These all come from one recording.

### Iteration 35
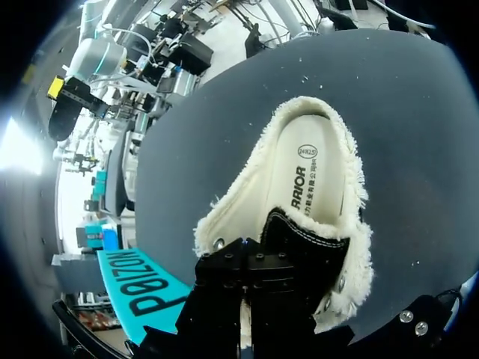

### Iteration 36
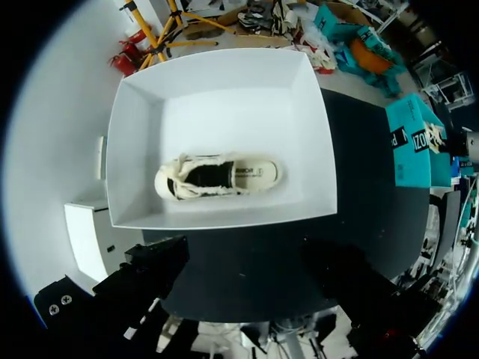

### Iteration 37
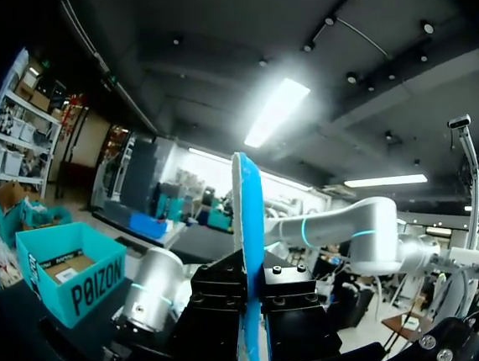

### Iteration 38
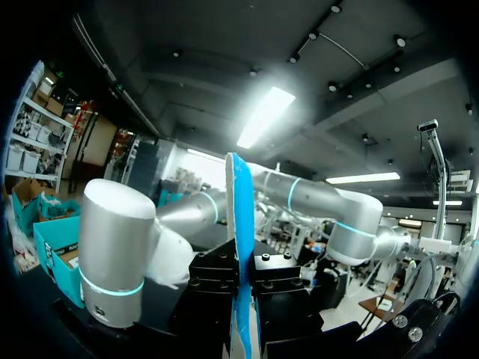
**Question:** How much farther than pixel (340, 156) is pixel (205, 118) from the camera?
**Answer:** My estimate is 20 inches.

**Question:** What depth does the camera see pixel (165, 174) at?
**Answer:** It's about 177 inches away.

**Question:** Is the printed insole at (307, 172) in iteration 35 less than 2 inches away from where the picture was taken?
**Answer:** no

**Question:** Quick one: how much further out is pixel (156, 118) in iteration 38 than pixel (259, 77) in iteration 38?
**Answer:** Close to 56 inches.

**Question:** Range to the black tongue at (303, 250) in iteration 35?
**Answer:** Its depth is about 4 inches.

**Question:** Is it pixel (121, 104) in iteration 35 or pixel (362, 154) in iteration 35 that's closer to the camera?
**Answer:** It's pixel (362, 154) in iteration 35.

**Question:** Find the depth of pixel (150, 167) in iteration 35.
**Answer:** It's roughly 15 inches from the lens.

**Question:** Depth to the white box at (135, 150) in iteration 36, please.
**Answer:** 12 inches or so.

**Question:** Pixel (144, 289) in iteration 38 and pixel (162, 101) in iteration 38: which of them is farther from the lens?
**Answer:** Pixel (162, 101) in iteration 38.

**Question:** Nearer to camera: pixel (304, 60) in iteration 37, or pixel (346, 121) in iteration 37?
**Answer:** Pixel (304, 60) in iteration 37 sits closer.

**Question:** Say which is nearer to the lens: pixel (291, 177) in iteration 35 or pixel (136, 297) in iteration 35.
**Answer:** I'd say pixel (291, 177) in iteration 35.

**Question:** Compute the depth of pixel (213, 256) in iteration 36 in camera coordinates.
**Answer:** 14 inches, roughly.

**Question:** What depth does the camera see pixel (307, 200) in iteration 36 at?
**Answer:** That's 12 inches.

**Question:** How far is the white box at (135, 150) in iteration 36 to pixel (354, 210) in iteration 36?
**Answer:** Best guess: 22 inches.

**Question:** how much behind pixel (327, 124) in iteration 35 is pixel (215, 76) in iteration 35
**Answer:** 6 inches behind.

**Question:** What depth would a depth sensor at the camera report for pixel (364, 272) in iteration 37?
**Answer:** It's 11 inches away.

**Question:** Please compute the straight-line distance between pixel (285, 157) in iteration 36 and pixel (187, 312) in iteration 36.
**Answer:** Around 21 inches, point to point.

